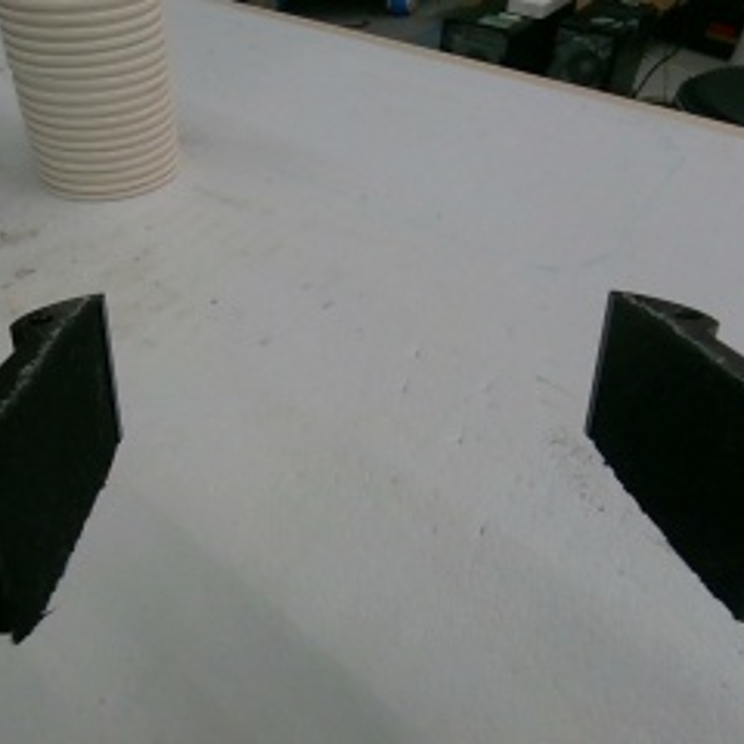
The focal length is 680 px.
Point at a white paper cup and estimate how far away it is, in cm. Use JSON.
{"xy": [85, 44], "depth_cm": 28.1}
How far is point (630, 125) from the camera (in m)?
0.392
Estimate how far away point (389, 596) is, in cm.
17.5
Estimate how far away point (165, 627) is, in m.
0.168
